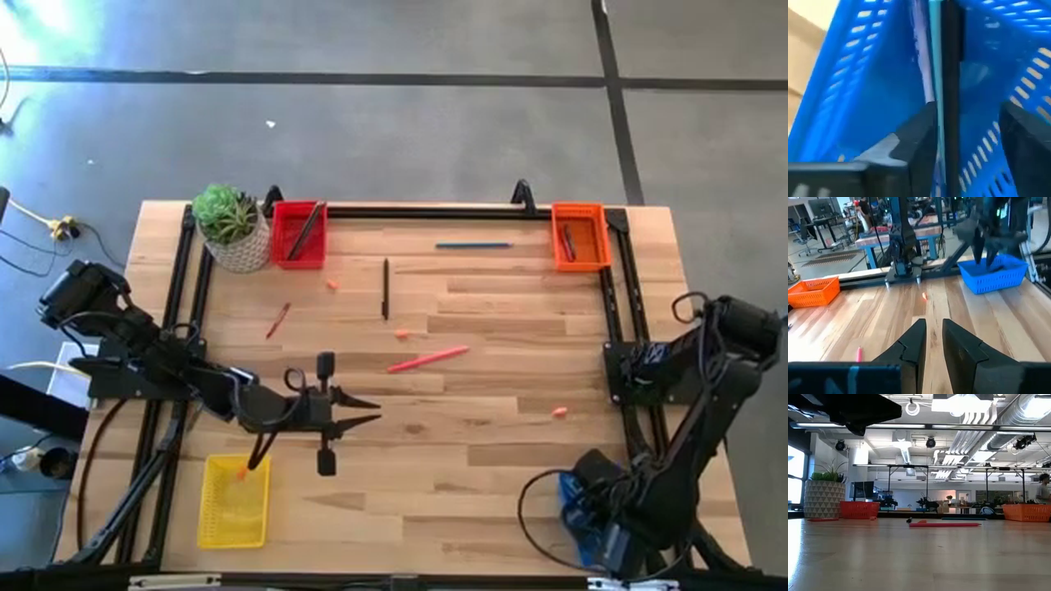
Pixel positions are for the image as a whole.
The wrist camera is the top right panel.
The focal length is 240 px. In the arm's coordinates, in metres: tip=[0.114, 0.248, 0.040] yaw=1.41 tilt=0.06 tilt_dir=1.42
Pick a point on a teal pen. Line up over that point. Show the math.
Teal pen: at (937, 46)
Going straight down, the gripper lands at: (960, 70)
Gap right in the image: about -0.015 m
Gap up in the image: about 0.023 m
Image right, in the arm's axes = (cos(yaw), sin(yaw)) = (cos(1.41), sin(1.41)) = (0.160, 0.987)
Image up, in the arm's axes = (-sin(yaw), cos(yaw)) = (-0.987, 0.160)
Move = gap right * image right + gap up * image up = -0.015 * (0.160, 0.987) + 0.023 * (-0.987, 0.160) = (-0.025, -0.011) m
Goal = tip + move = (0.114, 0.248) + (-0.025, -0.011) = (0.089, 0.237) m
Distance to move = sqrt((-0.025)^2 + (-0.011)^2) = 0.027 m
Lined up before moving (within 0.02 m)? 0.027 >= 0.02, so no
